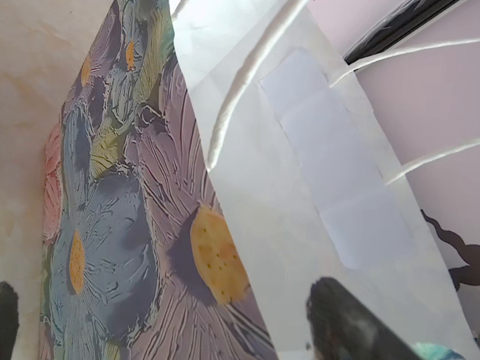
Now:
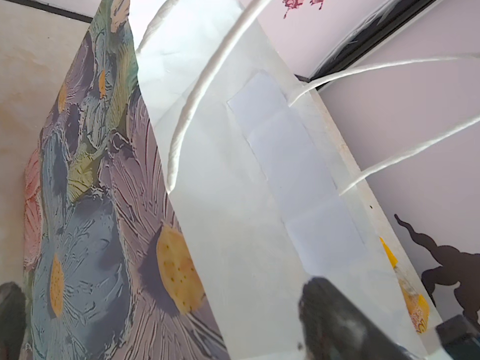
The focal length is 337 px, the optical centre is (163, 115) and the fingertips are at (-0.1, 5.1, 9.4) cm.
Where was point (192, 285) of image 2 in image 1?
[234, 274]
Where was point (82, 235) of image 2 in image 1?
[105, 213]
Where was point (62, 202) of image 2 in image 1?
[84, 178]
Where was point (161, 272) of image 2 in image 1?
[196, 257]
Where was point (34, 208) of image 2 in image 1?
[54, 183]
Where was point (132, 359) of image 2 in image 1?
[158, 345]
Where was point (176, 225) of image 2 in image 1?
[216, 207]
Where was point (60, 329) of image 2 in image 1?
[80, 306]
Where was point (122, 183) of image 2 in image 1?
[152, 160]
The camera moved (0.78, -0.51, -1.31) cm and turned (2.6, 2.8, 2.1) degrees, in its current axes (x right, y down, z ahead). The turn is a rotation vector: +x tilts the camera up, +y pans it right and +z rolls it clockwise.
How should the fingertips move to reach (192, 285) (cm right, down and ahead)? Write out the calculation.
In image 1: (234, 274)
Lens distortion: small
With the camera's turn undone = (234, 274) rotated by (-2.6, -2.8, -2.1) degrees = (224, 289)
Disparity in x = 224 - 192 = 32 px
Pixels from centre = 224 - 163 = 61 px
Depth = (focal length × move right - pixels from centre × move ahead) / disparity = (337 × 0.78 - 61 × (-1.31)) / 32 = (262.86 - (-79.91)) / 32 = 342.77 / 32 = 10.7 cm
Right of the camera ≈ 0.9 cm
Down from the camera ≈ 5.0 cm
From the fingertips = (right, down, depth) - fingertips = (0.9, 5.0, 10.7) - (-0.1, 5.1, 9.4) = (1.0, -0.1, 1.3) cm
Would the fingertips close on that exact spot? maybe
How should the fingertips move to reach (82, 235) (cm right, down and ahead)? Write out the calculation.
In image 1: (105, 213)
Lens distortion: small
With the camera's turn undone = (105, 213) rotated by (-2.6, -2.8, -2.1) degrees = (91, 233)
Disparity in x = 91 - 82 = 9 px, too small to triangulate
Estimated depth ≈ 19.5 cm
Right of the camera ≈ -4.7 cm
Down from the camera ≈ 6.5 cm
From the fingertips = (right, down, depth) - fingertips = (-4.7, 6.5, 19.5) - (-0.1, 5.1, 9.4) = (-4.6, 1.4, 10.1) cm
Would the fingertips close on that exact spot? no
